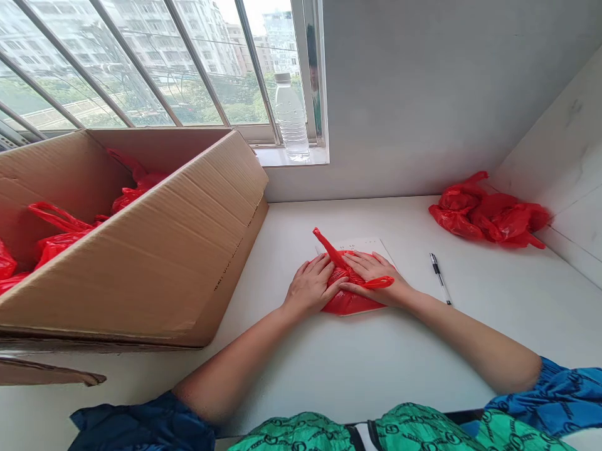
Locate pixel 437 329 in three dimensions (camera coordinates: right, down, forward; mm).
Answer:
(214, 217, 277)

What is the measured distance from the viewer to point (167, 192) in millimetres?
267

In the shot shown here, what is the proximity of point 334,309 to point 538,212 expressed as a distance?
573mm

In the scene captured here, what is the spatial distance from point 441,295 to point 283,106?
614mm

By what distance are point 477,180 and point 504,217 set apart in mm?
195

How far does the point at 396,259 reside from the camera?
0.429 m

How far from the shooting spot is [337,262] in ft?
1.305

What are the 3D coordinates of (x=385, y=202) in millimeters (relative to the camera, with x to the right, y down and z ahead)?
(286, -102, 625)

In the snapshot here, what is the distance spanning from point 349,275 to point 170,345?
29.4 centimetres

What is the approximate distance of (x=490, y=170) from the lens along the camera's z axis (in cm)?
51.1

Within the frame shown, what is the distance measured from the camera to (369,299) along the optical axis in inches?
13.49

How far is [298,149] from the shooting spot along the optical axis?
53.2cm

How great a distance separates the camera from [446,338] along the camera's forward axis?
0.271 m

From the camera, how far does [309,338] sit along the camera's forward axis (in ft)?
1.094

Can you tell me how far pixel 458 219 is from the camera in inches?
17.10

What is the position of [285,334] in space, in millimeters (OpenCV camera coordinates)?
(-22, 231, 327)

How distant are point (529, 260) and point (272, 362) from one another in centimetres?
65.6

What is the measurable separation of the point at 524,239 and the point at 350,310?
1.528 ft
